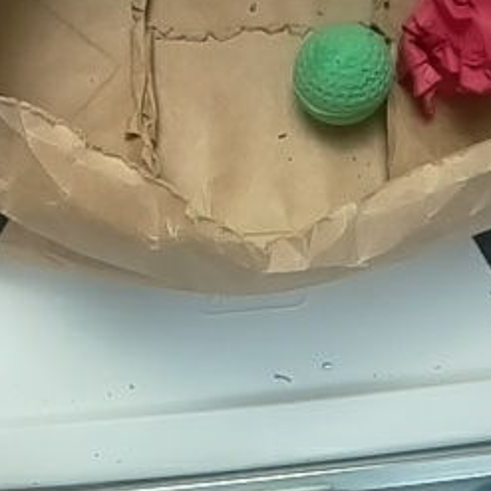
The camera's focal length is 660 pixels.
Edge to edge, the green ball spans 38 millimeters.
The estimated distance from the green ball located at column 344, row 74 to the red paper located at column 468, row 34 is 49 millimeters.
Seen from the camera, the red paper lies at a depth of 244 millimeters.
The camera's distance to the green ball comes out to 250 millimeters.
